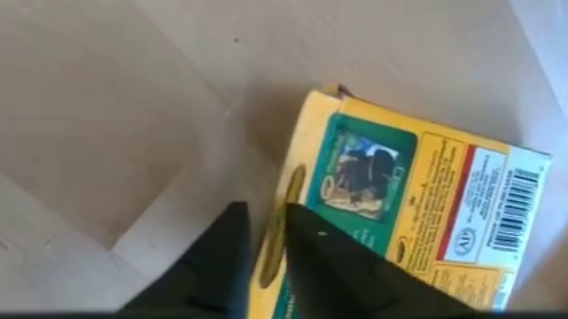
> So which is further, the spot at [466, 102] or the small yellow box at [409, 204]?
spot at [466, 102]
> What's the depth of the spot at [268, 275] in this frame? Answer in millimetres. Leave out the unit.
115
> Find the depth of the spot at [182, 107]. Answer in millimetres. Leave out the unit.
105
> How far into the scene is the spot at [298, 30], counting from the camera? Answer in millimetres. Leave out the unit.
117
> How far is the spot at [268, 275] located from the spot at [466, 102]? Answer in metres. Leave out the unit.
0.091
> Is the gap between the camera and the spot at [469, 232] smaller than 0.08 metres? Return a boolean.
False
